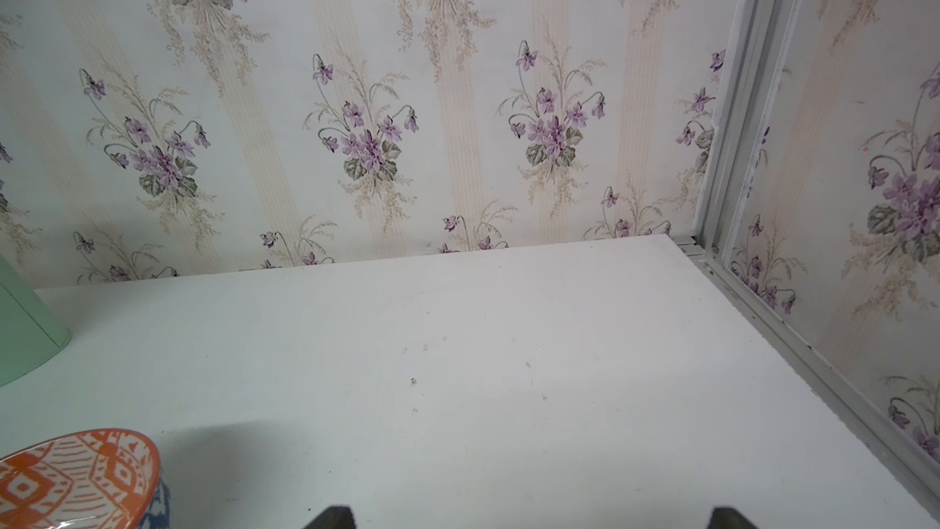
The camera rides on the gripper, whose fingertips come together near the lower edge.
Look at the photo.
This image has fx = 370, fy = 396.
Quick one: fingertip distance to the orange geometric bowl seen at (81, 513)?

10.2 in

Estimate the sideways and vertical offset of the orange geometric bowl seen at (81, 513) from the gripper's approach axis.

9.2 in left; 3.4 in down

